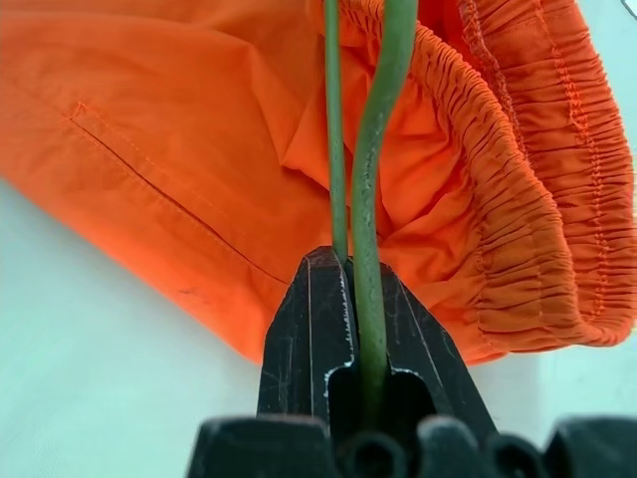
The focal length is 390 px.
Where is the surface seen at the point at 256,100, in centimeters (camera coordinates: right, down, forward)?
(-2.5, -6.2, 17.5)

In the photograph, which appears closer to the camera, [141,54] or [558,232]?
[558,232]

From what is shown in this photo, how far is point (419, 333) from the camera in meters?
0.064

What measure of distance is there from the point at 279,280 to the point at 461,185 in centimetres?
7.3

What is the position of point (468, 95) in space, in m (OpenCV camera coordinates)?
(0.045, -0.042, 0.114)

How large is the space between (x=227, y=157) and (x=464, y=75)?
0.096 metres

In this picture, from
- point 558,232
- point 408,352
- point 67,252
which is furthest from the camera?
point 67,252

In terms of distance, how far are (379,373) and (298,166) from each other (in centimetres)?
11.3

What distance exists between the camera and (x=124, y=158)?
0.153m

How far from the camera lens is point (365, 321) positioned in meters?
0.064

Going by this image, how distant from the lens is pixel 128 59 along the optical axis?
168mm

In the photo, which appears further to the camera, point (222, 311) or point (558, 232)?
point (222, 311)

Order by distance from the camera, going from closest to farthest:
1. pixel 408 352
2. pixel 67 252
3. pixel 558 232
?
pixel 408 352 < pixel 558 232 < pixel 67 252

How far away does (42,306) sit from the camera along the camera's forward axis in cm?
13.7

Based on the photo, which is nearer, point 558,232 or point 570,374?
point 558,232

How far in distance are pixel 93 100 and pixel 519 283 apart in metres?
0.170

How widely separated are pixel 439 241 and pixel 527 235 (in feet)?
0.079

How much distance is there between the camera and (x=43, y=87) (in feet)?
0.519

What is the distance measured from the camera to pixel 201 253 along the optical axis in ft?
0.486

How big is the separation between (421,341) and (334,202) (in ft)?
0.132

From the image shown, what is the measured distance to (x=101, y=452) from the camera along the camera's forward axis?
0.410 ft

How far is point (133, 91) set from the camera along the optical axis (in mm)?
166

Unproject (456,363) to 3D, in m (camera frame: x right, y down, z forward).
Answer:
(0.022, 0.019, 0.060)
